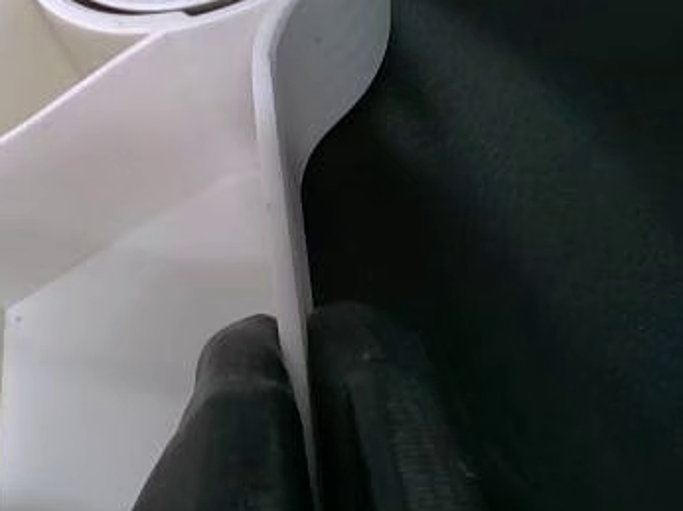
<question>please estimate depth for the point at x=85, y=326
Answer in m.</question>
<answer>0.143</answer>
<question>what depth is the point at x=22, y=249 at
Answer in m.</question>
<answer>0.142</answer>
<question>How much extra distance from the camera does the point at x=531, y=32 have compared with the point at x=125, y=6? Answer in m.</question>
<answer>0.037</answer>
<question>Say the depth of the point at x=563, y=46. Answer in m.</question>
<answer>0.156</answer>
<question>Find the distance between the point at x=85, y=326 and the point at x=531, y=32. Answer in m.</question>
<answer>0.100</answer>
